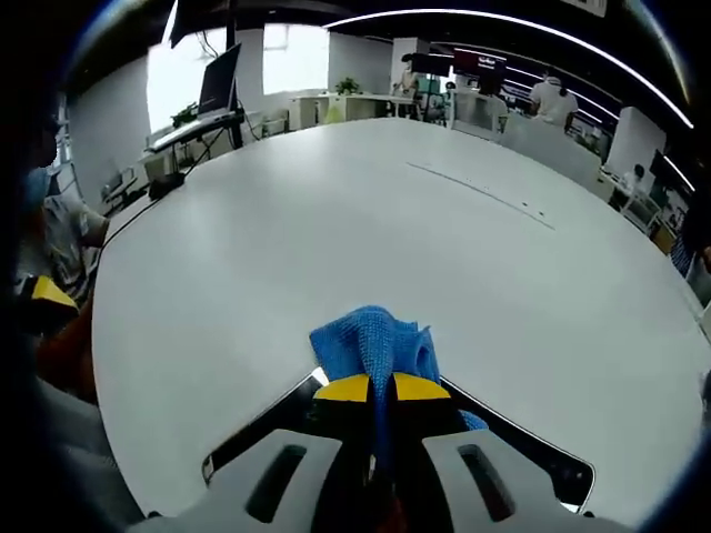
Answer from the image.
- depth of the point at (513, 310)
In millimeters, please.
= 171
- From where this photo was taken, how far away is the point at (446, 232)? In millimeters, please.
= 247
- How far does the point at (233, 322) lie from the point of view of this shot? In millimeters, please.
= 154
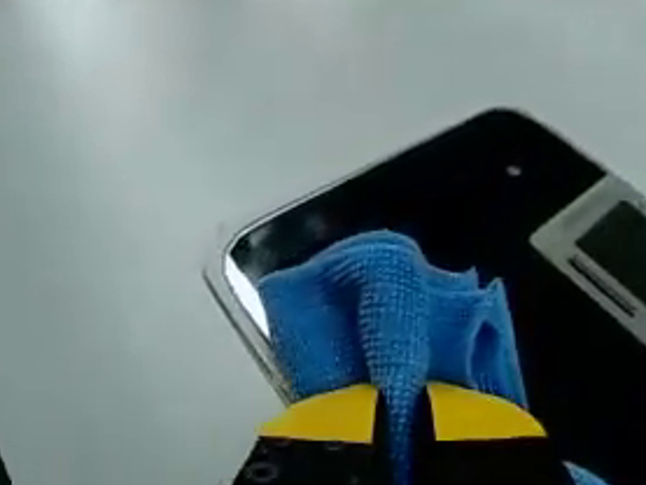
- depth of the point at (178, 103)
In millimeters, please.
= 229
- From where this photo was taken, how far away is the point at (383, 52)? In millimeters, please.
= 258
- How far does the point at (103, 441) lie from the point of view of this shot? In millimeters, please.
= 128
